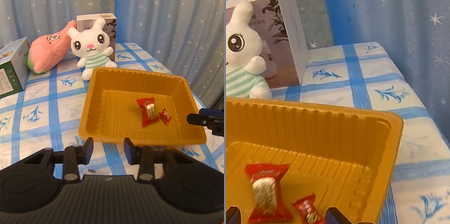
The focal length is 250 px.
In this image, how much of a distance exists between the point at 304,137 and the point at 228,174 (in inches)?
4.57

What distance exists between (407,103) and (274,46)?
0.824 feet

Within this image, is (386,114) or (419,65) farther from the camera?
(419,65)

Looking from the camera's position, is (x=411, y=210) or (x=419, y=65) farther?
(x=419, y=65)

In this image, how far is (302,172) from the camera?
31.1 cm

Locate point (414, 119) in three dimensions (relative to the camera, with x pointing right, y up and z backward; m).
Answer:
(0.114, -0.009, -0.374)

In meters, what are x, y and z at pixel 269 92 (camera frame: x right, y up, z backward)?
(-0.105, 0.032, -0.395)

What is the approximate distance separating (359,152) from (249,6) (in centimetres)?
29.8

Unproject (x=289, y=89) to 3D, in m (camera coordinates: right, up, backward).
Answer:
(-0.092, 0.043, -0.488)

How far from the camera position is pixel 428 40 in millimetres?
613

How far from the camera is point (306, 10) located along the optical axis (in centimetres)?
61.2

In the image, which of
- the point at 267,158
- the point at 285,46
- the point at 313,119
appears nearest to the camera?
the point at 313,119

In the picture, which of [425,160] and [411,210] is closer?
[411,210]

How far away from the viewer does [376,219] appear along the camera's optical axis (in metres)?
0.186

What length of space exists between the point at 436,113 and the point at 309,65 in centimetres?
39.7

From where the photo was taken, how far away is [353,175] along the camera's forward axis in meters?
0.299

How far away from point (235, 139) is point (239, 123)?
0.031m

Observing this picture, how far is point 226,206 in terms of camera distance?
0.276m

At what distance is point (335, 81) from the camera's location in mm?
495

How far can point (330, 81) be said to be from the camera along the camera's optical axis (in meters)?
0.498

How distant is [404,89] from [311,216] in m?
0.285

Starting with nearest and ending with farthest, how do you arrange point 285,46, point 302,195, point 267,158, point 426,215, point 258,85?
point 426,215 < point 302,195 < point 267,158 < point 258,85 < point 285,46

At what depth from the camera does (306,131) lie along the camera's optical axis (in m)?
0.319
